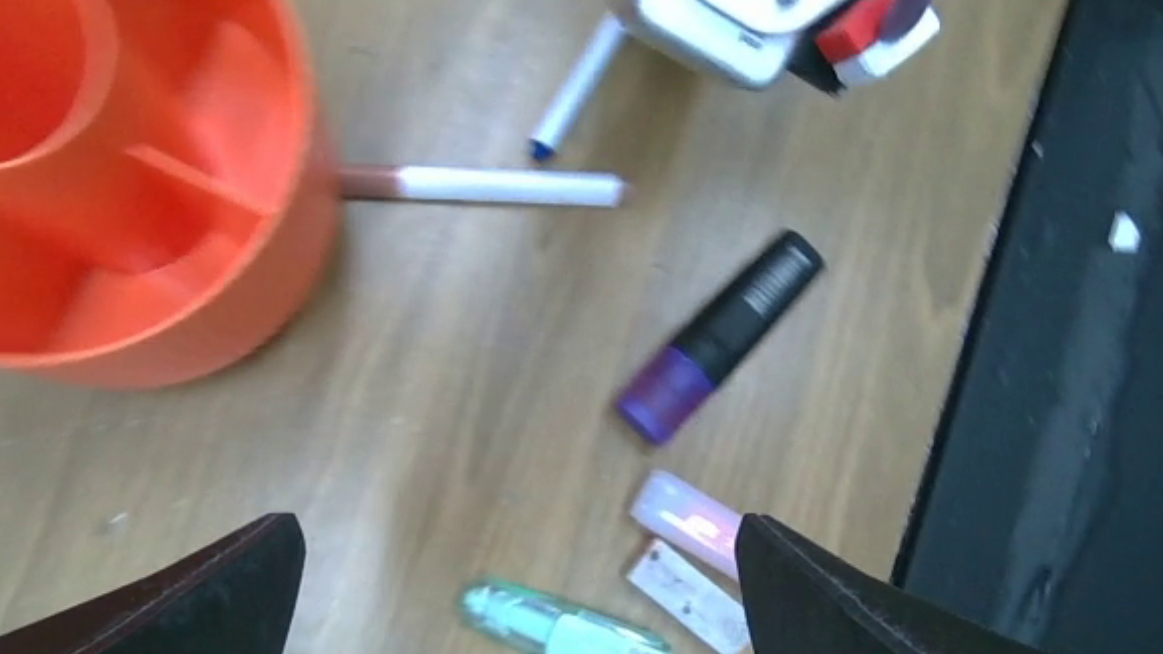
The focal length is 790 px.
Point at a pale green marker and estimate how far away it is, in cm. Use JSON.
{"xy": [568, 640], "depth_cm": 30.2}
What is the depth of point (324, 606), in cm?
30.6
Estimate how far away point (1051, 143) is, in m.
0.352
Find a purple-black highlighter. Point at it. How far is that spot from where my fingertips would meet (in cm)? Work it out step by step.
Where the fingertips would meet: pixel (516, 533), depth: about 14.9 cm
Purple-black highlighter: pixel (719, 333), depth: about 31.3 cm
Forward = object depth - fingertip depth = 31.3 - 14.9 = 16.4 cm
Right of the fingertips: about 7.3 cm
Down from the fingertips: about -5.9 cm
Total distance = sqrt(forward^2 + right^2 + down^2) = sqrt(16.4^2 + 7.3^2 + (-5.9)^2) = 18.9 cm
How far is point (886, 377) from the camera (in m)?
0.337
